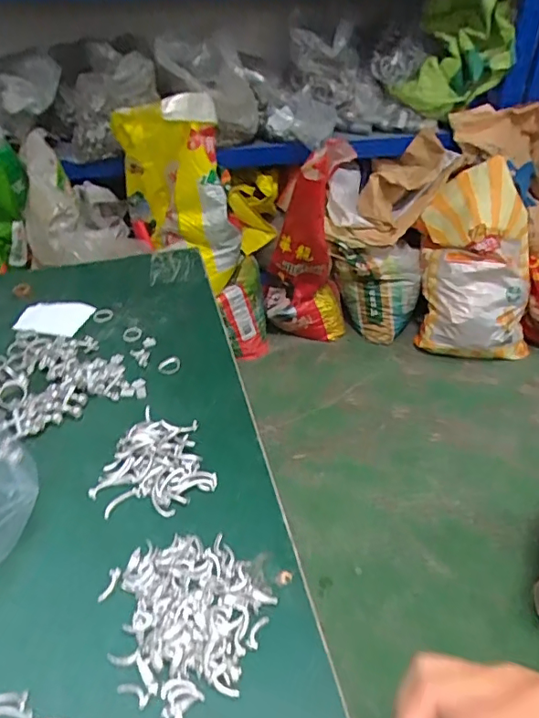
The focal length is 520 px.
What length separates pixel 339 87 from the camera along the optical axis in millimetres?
1653

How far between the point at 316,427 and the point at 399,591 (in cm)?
48.3

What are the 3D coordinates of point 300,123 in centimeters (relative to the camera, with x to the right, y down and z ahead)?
(9.4, -72.4, 161.3)

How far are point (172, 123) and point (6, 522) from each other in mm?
1157

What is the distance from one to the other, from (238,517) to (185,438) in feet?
0.27

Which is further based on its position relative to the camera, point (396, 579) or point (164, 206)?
point (164, 206)

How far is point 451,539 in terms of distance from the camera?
1195 millimetres

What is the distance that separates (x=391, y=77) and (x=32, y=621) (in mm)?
1801

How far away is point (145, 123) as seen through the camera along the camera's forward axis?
1270 mm

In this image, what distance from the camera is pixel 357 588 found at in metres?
1.12

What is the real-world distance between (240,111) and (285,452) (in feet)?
3.13

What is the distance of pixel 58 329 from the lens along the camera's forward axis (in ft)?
1.85

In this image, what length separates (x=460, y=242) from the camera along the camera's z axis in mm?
1647

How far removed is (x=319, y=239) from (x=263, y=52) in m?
0.57

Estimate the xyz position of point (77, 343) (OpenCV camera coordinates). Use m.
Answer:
(-0.194, -0.016, 0.530)

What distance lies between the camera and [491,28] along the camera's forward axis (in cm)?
163.7

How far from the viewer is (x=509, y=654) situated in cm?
102.6

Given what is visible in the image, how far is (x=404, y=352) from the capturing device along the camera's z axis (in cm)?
175.9

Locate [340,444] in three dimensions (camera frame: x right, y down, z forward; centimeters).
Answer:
(19.3, 23.3, 143.3)

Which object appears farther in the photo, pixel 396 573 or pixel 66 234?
pixel 66 234

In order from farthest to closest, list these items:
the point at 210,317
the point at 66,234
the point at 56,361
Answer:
1. the point at 66,234
2. the point at 210,317
3. the point at 56,361

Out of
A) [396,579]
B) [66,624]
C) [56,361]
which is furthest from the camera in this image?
[396,579]

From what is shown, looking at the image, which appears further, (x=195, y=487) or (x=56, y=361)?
(x=56, y=361)
